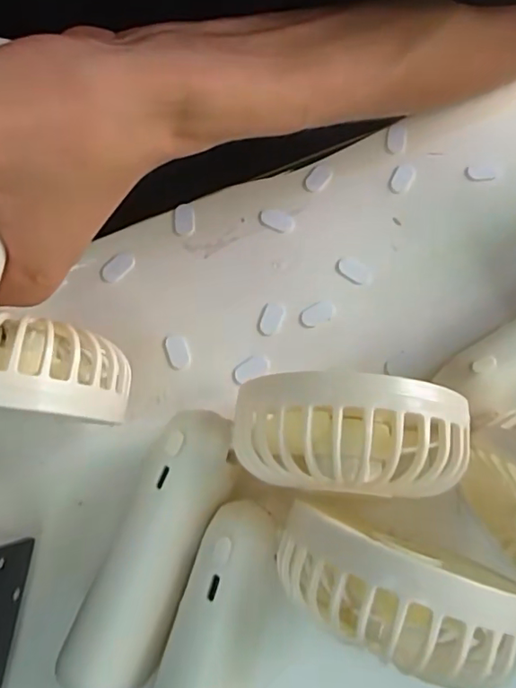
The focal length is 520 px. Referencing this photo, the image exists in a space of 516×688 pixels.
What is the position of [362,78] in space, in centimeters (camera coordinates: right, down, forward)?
(4.2, -10.7, 20.6)

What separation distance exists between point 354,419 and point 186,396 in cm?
9.0

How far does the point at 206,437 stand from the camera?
0.210 metres

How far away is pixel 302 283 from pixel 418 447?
107mm

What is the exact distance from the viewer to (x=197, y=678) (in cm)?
19.4

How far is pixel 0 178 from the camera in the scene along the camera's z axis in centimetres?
14.6

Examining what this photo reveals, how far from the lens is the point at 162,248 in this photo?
0.274 m

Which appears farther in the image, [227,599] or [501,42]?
[501,42]

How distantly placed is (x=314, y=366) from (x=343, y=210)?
87mm

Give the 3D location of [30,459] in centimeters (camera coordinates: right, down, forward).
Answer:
(-10.8, 5.5, 25.4)

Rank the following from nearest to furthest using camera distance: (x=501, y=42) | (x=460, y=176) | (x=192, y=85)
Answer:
(x=192, y=85), (x=501, y=42), (x=460, y=176)

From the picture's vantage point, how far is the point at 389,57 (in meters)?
0.209

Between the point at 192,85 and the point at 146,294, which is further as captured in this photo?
the point at 146,294

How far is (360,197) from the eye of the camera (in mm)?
280

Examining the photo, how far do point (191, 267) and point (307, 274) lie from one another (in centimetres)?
6.0

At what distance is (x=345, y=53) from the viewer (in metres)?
0.201

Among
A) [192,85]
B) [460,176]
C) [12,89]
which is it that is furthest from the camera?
[460,176]

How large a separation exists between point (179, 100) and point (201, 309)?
119mm

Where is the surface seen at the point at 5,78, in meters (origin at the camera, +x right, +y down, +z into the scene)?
(-0.069, -0.073, 0.142)

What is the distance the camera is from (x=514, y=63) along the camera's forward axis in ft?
0.792

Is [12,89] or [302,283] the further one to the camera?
[302,283]

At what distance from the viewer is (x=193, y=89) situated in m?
0.165

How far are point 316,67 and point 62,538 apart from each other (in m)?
0.229
